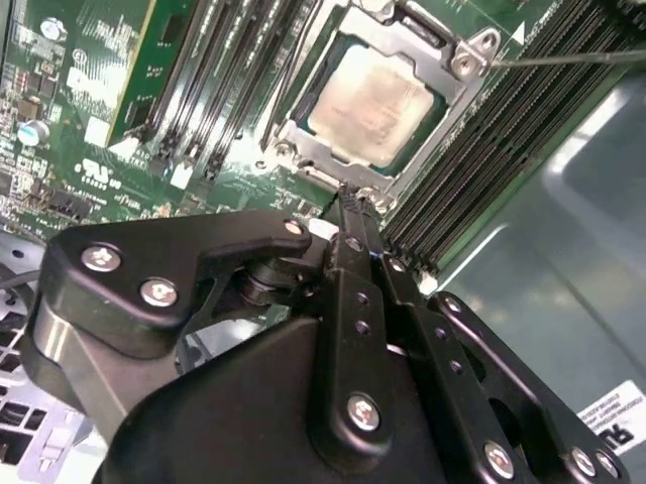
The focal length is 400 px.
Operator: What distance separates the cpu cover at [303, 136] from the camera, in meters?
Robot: The camera is 0.173 m from the cpu cover at [303, 136].
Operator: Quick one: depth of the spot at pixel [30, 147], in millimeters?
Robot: Close to 175 mm.
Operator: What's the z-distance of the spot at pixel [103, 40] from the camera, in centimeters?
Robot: 15.3 cm, roughly.
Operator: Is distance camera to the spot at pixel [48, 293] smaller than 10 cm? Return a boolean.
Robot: True
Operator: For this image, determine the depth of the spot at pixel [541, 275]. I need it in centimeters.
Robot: It's roughly 17.3 cm from the lens.
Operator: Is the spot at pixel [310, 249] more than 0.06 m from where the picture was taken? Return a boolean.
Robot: True
